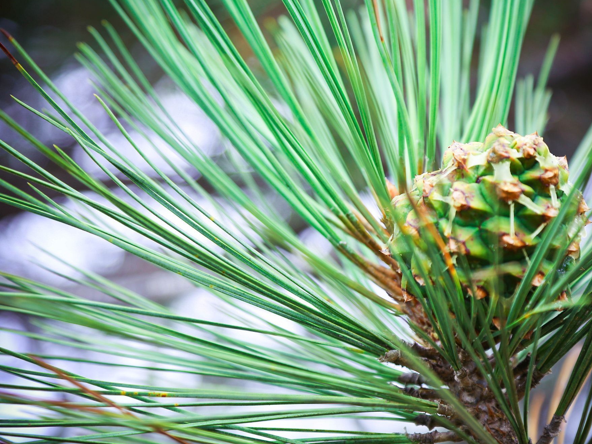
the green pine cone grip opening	65 millimetres
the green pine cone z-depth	197 millimetres
